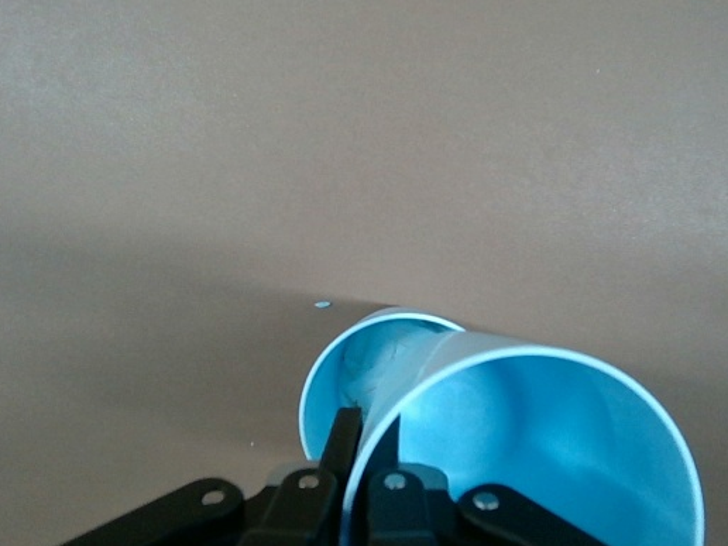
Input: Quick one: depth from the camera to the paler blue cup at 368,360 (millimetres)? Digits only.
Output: 273
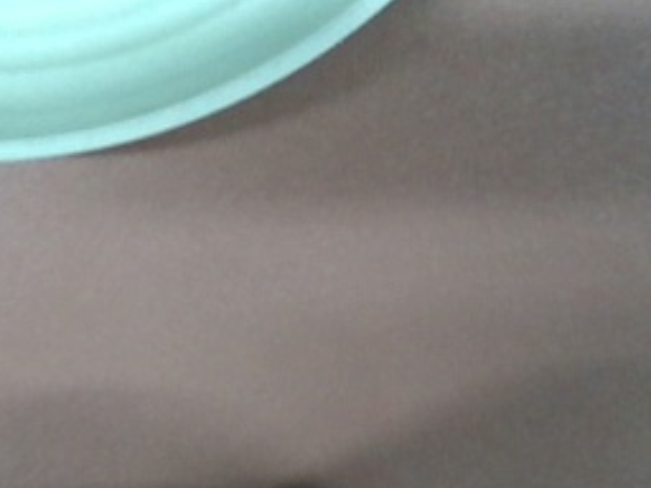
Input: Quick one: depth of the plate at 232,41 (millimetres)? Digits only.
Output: 162
